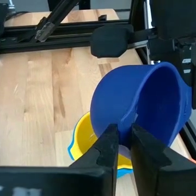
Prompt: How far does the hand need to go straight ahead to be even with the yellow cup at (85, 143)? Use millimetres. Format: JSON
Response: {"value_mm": 101}

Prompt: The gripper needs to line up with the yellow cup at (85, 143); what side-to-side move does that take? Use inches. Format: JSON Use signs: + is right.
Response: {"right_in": -1.5}

